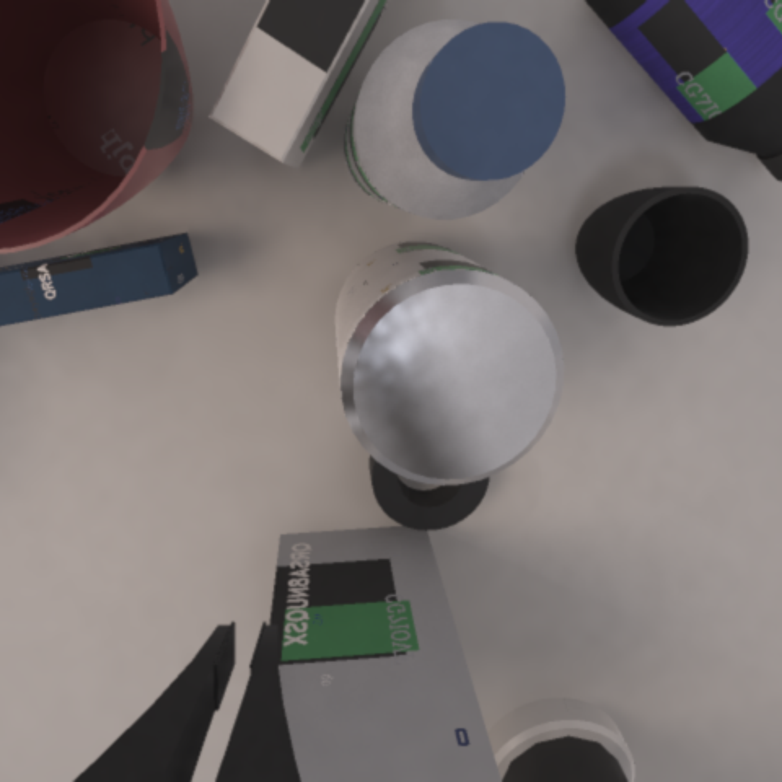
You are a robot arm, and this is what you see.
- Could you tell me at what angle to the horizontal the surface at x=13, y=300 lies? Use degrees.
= 0
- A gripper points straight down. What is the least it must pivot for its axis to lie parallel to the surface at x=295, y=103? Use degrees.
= 90
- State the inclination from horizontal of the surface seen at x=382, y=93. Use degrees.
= 69
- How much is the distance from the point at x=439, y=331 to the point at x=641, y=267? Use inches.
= 6.2
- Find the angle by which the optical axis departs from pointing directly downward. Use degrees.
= 19
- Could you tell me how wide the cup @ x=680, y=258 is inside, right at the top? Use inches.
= 1.9
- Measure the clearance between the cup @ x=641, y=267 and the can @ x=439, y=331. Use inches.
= 1.5
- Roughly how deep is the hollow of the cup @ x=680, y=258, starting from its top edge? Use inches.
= 2.2
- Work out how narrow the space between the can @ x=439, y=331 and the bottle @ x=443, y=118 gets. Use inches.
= 0.6
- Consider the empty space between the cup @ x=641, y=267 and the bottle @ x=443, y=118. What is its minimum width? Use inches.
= 2.3
